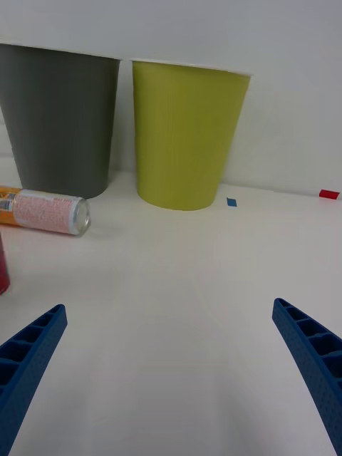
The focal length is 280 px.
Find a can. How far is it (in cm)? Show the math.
Location: (75, 216)
Opposite edges: (41, 229), (46, 193)
Size in the image = sqrt((46 - 41)^2 + (229 - 193)^2) = 36 px
Real size: about 5.1 cm
Distance from the camera = focal length * real size / size in the image = 280 * 5.1 / 36 = 39.7 cm
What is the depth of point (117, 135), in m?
0.613
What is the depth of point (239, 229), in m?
0.469
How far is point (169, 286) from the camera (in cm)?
32.5
